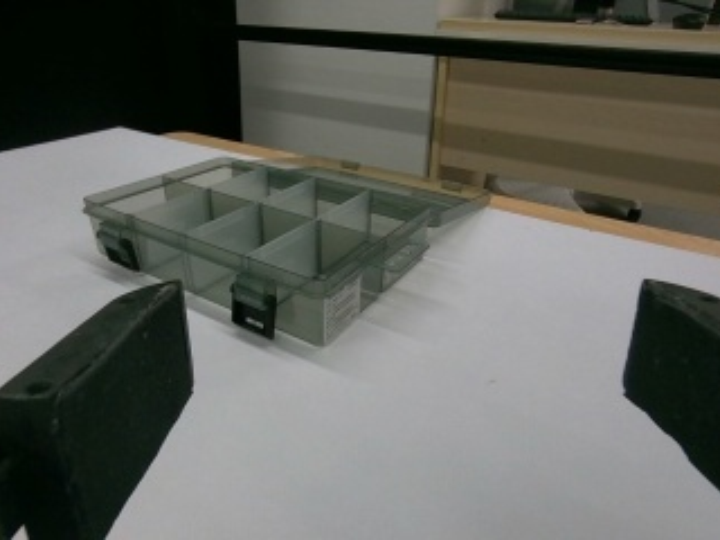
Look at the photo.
Question: Which object, the spot at 628,59 or the spot at 496,181, has more distance to the camera? Tell me briefly.
Answer: That's the spot at 496,181.

Question: Tell me the distance between the camera and the spot at 102,48. Report lengths in cm. Tell me briefly.
Answer: Looks like 105.0 cm.

Question: Figure out the depth difference between the spot at 437,86 and the closer spot at 631,518
Report lengths in cm. Tell me briefly.
Answer: Something like 124.2 cm.

Question: Say the depth of the spot at 637,282. Report lengths in cm. Tell me briefly.
Answer: 32.2 cm from the camera.

Question: Can you measure the spot at 631,518 to the spot at 84,381, in cm? Tell me briefly.
Answer: About 18.7 cm, straight-line.

Question: Distance between the spot at 437,86 and the spot at 496,181 please
Report lengths in cm. Tell me briefly.
Answer: The distance is about 64.5 cm.

